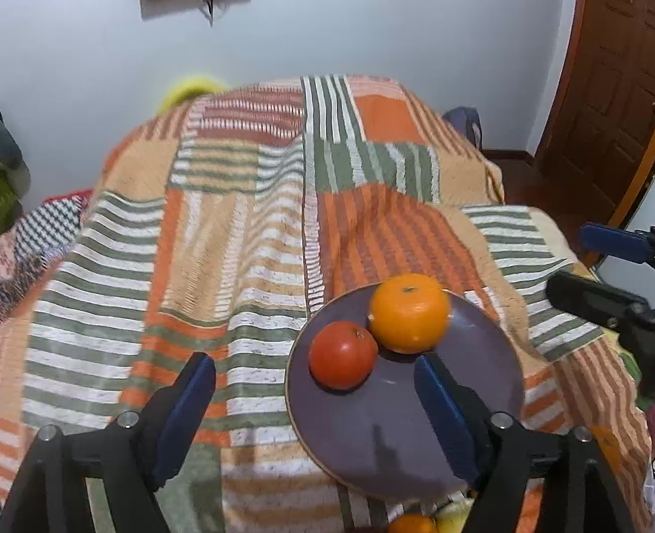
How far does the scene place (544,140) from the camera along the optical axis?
1611 mm

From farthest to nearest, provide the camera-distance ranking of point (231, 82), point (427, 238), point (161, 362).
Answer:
point (231, 82) → point (427, 238) → point (161, 362)

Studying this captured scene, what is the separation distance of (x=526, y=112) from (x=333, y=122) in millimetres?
1840

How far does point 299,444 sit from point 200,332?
5.17 inches

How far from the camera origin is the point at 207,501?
0.151m

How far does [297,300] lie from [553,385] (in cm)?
25.8

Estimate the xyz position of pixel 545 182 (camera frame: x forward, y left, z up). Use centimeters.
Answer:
(167.0, -146.5, 56.7)

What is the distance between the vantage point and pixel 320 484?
0.171 meters

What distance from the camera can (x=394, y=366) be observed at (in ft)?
0.784

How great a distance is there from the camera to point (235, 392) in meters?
0.210

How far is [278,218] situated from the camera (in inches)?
12.66

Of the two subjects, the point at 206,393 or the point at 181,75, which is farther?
the point at 181,75

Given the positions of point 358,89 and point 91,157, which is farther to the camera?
point 91,157

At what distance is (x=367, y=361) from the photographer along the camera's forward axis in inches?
8.20

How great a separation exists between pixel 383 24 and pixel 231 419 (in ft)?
4.652

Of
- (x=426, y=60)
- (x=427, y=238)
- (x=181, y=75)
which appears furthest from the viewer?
(x=426, y=60)

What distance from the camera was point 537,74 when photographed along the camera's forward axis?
1334mm

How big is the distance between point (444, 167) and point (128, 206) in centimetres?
45.6

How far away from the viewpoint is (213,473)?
0.551 feet

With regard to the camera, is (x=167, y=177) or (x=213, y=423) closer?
(x=213, y=423)

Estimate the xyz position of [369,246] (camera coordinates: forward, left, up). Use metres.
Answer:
(0.330, -0.045, 0.021)

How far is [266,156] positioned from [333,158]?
0.095 metres

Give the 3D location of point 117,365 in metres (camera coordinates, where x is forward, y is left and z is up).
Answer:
(0.222, 0.186, -0.087)
